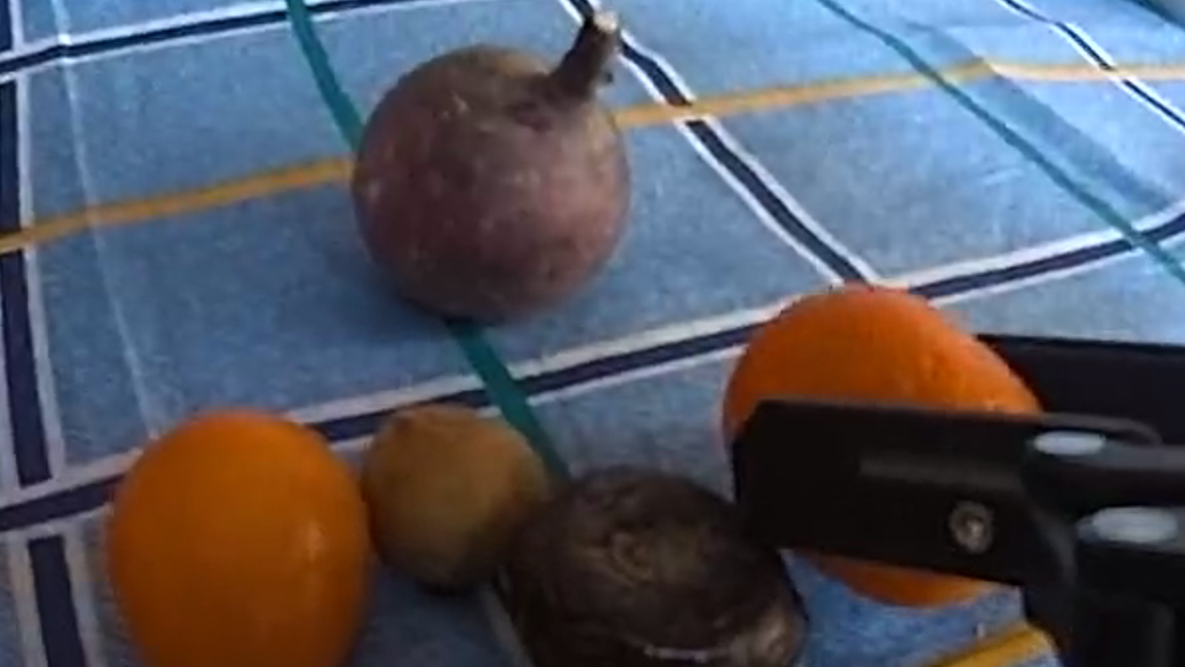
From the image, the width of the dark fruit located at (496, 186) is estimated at 1.8 inches.
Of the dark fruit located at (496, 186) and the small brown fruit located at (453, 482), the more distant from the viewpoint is the dark fruit.
